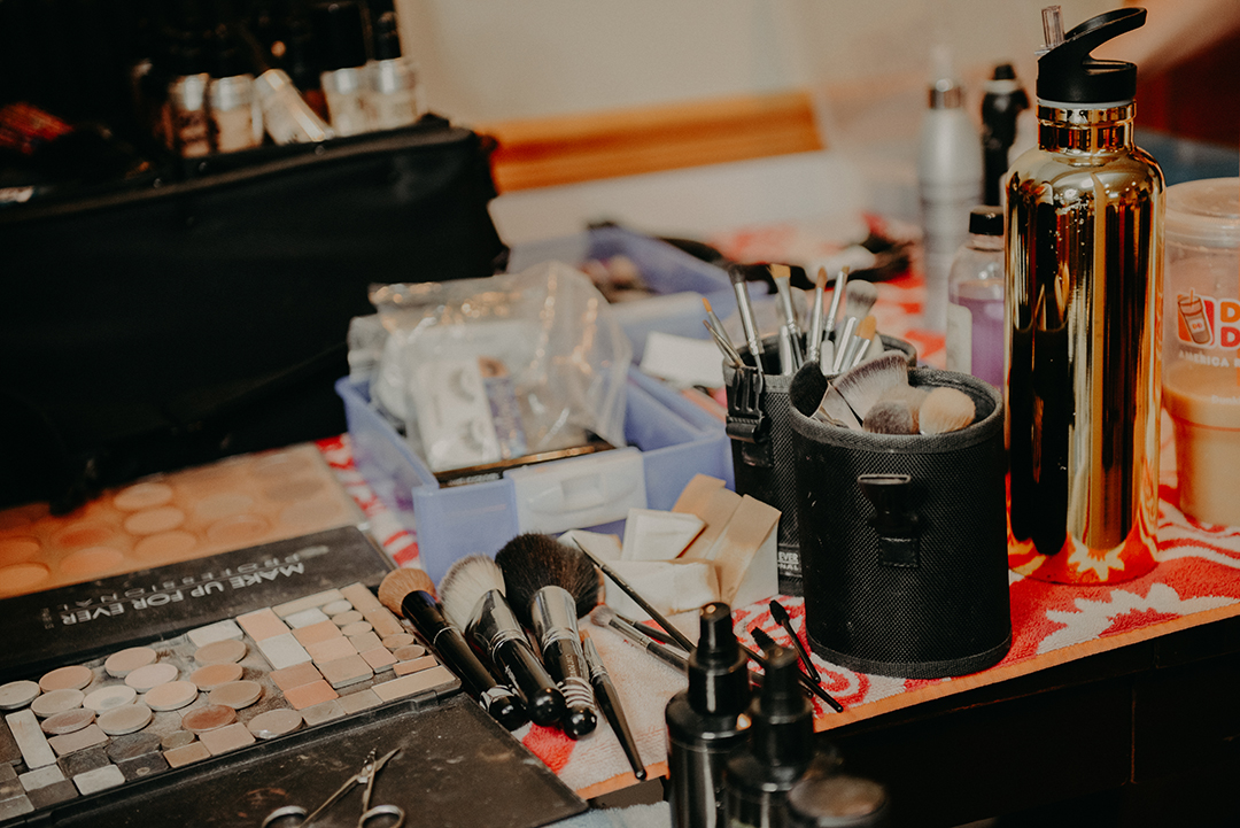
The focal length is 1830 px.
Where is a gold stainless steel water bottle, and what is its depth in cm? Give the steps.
Location: (1085, 318)
Endpoints: (1080, 581), (1085, 21)
Apparent size = √((1085 - 1080)² + (581 - 21)²) = 560 px
Physical size ≈ 26.1 cm
Distance = focal length · physical size / apparent size = 1830 · 26.1 / 560 = 85.3 cm
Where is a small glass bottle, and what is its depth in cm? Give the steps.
Location: (977, 299)
Endpoints: (975, 376), (982, 207)
Apparent size = √((982 - 975)² + (376 - 207)²) = 169 px
Physical size ≈ 9.4 cm
Distance = focal length · physical size / apparent size = 1830 · 9.4 / 169 = 101.8 cm
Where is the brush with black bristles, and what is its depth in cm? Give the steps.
Location: (555, 613)
Endpoints: (532, 532), (587, 733)
Apparent size = √((587 - 532)² + (733 - 532)²) = 208 px
Physical size ≈ 10.0 cm
Distance = focal length · physical size / apparent size = 1830 · 10.0 / 208 = 88.0 cm
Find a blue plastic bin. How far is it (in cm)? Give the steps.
Location: (496, 501)
Endpoints: (377, 489), (727, 446)
Apparent size = √((727 - 377)² + (489 - 446)²) = 353 px
Physical size ≈ 18.7 cm
Distance = focal length · physical size / apparent size = 1830 · 18.7 / 353 = 96.9 cm
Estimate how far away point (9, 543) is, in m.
1.045
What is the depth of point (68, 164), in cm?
112.8
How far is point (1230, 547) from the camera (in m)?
0.935
